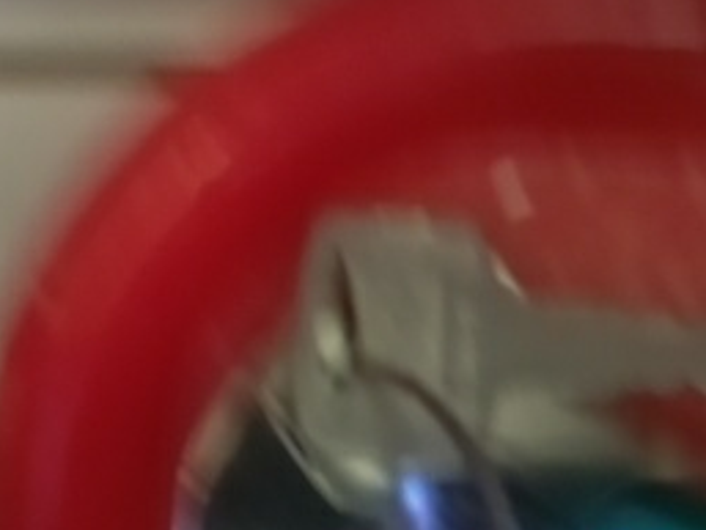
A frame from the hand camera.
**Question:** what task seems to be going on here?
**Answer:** it's too blurry to tell for sure, but the camera seems to be up close to a red curved thing and a greyish metallic-looking piece.

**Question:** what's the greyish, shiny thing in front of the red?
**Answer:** it looks like a metallic piece with a thin dark curved line across it, but it's too blurry to say exactly what it is.

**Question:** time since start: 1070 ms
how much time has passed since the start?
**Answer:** 1070 ms have passed since the start.

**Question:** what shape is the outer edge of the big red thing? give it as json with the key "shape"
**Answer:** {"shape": "curved"}

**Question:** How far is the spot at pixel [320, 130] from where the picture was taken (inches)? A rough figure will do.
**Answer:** 3 inches, roughly.

